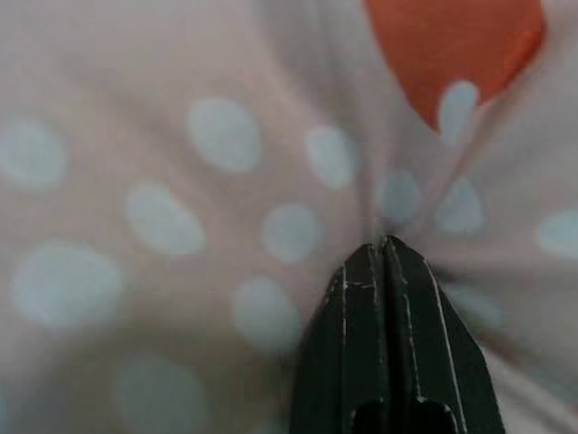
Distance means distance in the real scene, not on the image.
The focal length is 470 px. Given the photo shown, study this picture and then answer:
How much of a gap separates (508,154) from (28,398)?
0.095 metres

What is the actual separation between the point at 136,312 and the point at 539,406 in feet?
0.268

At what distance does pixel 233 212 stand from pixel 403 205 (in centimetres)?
3.5

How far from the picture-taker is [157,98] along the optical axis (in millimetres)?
88

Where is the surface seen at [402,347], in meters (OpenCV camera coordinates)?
(0.018, 0.021, 0.074)

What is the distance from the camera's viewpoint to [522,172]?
0.294 ft

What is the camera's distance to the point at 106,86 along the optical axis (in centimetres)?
8.8

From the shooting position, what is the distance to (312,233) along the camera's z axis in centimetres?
9.3

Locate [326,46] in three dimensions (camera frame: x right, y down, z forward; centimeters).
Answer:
(0.7, -3.3, 8.9)

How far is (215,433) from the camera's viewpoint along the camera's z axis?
0.088 m

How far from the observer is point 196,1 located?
8.4cm

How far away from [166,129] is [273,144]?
0.019 m

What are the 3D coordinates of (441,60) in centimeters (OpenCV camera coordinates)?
(2.9, -2.9, 8.6)

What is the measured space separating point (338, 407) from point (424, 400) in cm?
1.2

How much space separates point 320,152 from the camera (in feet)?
0.298

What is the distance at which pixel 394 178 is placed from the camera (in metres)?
0.095

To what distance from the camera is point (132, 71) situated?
3.44 inches
